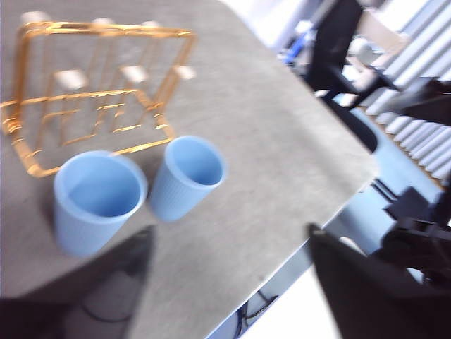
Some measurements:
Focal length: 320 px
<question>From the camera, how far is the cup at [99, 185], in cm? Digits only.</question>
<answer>37.1</answer>
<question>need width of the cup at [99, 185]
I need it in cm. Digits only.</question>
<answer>7.9</answer>
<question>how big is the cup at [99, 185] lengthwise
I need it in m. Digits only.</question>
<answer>0.113</answer>
